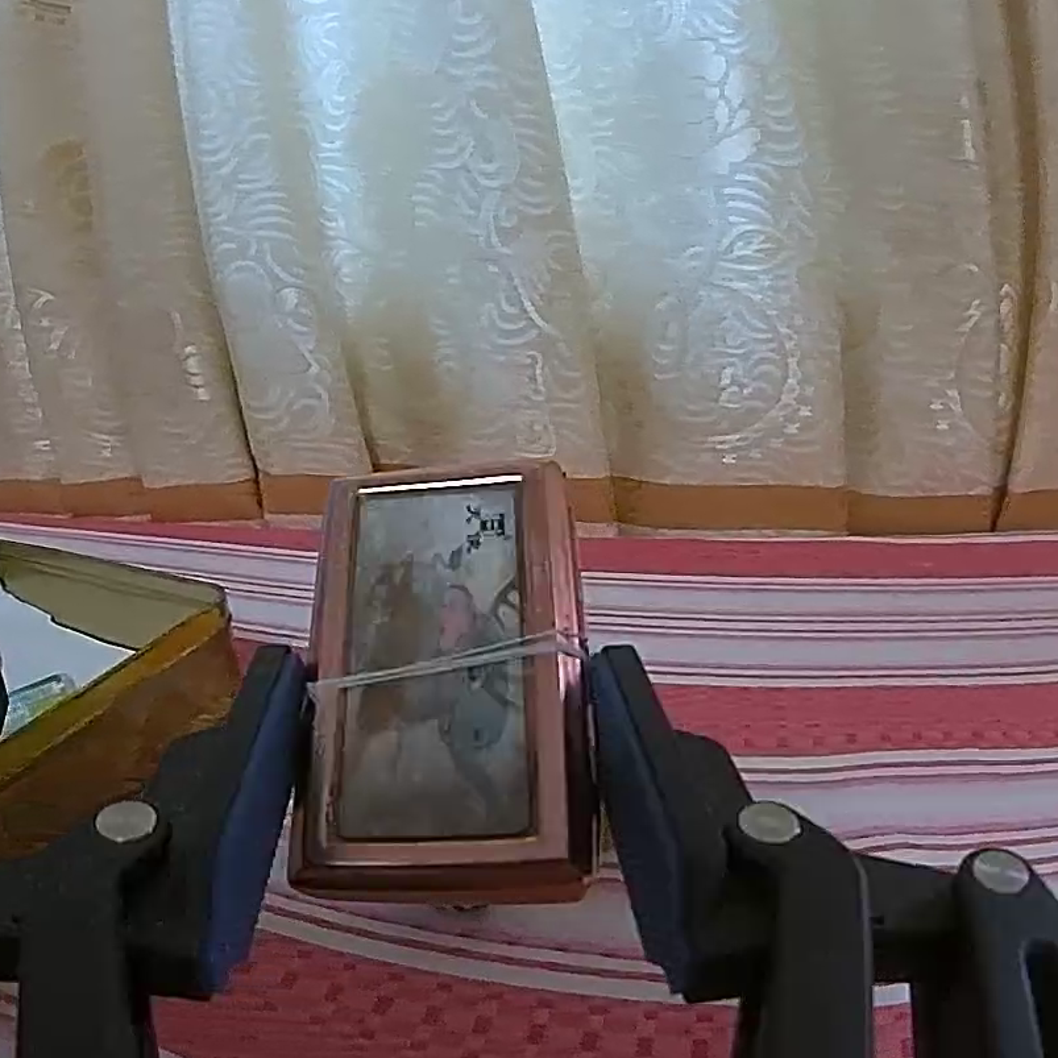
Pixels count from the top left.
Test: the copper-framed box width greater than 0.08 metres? no
